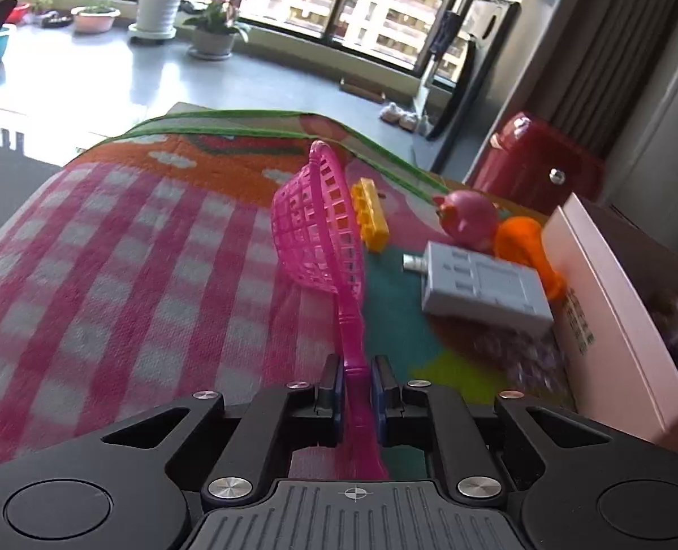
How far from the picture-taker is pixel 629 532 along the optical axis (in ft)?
0.137

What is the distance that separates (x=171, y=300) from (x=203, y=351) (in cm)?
2.9

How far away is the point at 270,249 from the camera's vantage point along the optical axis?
227 mm

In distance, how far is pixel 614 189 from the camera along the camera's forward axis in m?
0.886

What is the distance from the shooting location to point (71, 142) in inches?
47.55

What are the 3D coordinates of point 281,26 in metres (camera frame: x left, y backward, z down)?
(0.397, -2.485, -1.661)

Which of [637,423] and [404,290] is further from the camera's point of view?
[404,290]

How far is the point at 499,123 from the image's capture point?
38.57 inches

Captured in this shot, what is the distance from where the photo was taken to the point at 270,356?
0.176 m

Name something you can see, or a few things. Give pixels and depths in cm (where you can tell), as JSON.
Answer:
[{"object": "patterned mat", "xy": [99, 252], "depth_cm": 17.7}, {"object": "pink round toy", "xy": [469, 215], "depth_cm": 27.9}, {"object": "yellow toy brick", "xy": [371, 210], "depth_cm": 26.9}, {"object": "pink mesh scoop", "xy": [322, 224]}]

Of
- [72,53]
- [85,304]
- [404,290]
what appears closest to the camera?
[85,304]

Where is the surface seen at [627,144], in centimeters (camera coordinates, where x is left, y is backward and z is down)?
(-73.1, -85.7, -32.8)

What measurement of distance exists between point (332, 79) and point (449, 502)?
2.810 meters

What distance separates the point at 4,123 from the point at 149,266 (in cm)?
161.2

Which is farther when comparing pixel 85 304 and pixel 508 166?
pixel 508 166

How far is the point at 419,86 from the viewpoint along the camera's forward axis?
2543mm

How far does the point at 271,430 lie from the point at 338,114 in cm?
218.6

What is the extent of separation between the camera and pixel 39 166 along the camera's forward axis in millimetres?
1051
